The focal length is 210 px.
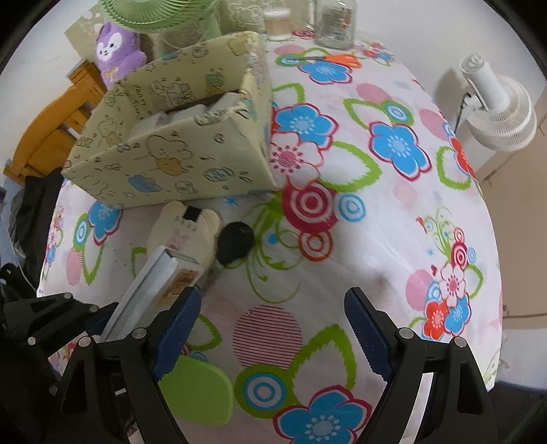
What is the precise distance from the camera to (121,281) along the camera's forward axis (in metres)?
0.184

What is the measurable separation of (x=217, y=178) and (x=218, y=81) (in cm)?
14.5

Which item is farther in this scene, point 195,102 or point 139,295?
point 195,102

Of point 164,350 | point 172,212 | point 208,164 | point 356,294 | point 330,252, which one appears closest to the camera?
point 164,350

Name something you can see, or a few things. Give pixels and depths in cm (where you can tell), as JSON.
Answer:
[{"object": "green fan", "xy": [157, 13]}, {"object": "white cup", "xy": [278, 23]}, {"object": "pale yellow cardboard storage box", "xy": [177, 137], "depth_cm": 10.6}, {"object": "glass jar", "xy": [335, 23]}, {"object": "white fan", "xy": [499, 109]}, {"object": "purple plush toy", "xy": [116, 51]}]

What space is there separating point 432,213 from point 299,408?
0.724 feet

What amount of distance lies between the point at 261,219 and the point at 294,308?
8.0cm

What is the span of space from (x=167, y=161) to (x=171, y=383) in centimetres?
19.2

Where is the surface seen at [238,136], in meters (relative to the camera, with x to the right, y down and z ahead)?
(-0.019, -0.056, 0.111)

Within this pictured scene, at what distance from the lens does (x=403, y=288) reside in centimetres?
15.1

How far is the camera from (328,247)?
17.0 centimetres

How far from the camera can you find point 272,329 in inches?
6.15

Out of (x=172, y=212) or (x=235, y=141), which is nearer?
(x=235, y=141)

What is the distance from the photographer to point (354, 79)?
0.232 m

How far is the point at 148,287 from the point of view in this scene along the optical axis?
0.367ft

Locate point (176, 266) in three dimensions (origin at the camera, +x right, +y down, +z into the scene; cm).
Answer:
(-5.8, 2.0, 11.7)

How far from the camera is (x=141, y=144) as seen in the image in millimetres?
107

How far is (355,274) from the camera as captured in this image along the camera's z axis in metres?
0.160
